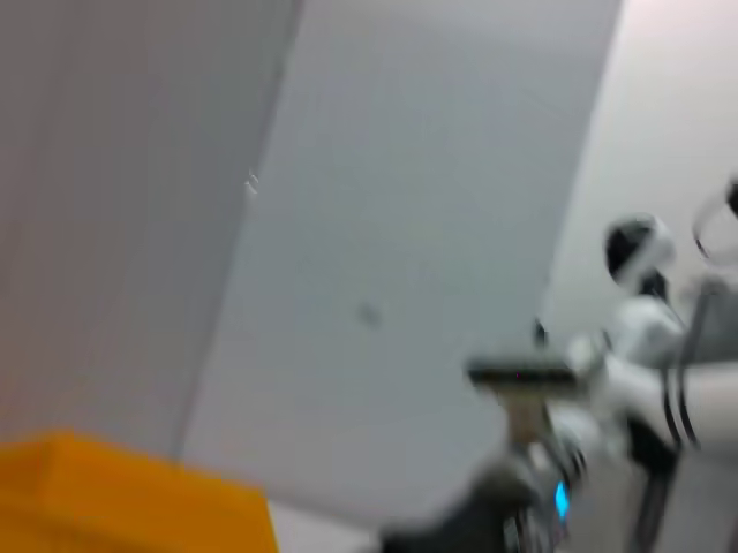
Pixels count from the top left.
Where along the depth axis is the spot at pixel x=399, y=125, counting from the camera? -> 94.9 cm
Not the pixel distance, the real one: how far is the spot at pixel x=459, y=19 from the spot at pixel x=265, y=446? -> 63.6 cm
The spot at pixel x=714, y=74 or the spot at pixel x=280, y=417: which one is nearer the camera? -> the spot at pixel x=280, y=417
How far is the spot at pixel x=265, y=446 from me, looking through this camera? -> 96.4 cm
